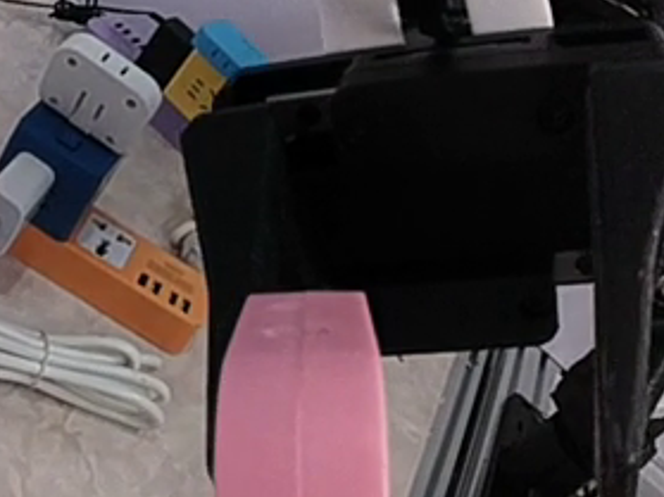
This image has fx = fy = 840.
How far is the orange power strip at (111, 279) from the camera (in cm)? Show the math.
Actual size ≈ 5.5 cm
Edges: (95, 306), (139, 235)
Size in the image = √((139 - 95)² + (306 - 235)²) = 84 px
Distance = focal length × actual size / size in the image = 840 × 5.5 / 84 = 55.0 cm
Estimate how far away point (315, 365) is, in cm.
8.1
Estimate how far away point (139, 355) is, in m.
0.457
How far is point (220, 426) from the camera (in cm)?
7.7
